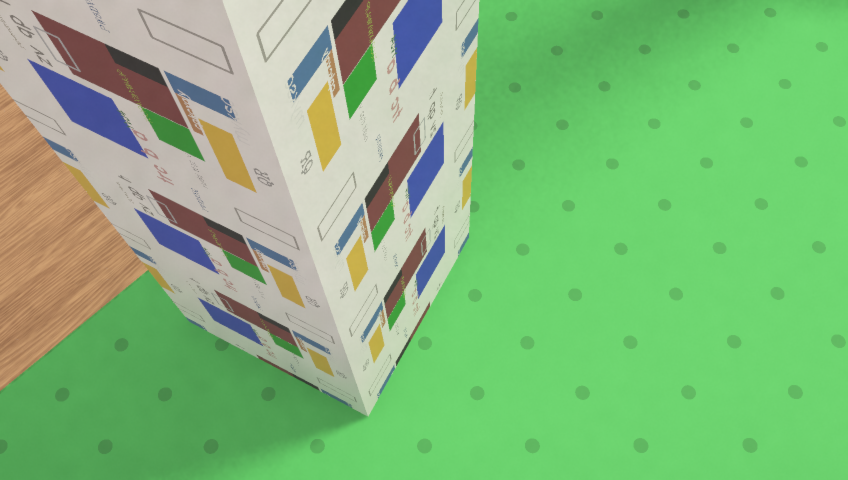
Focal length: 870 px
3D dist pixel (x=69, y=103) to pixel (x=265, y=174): 48 mm
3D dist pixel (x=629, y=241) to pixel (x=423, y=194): 115 mm
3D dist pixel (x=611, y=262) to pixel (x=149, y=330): 167 mm
